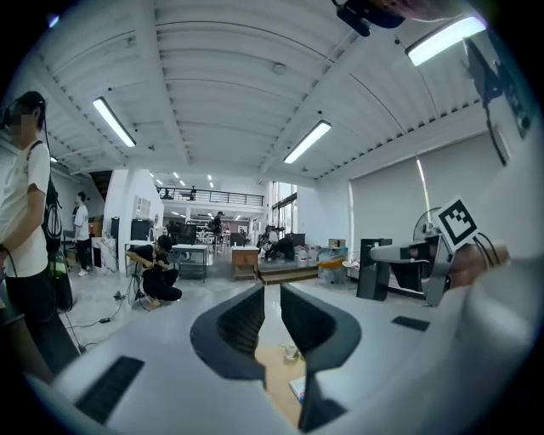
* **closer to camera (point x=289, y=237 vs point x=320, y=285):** point x=320, y=285
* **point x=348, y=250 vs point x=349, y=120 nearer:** point x=349, y=120
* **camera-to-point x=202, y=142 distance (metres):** 2.27
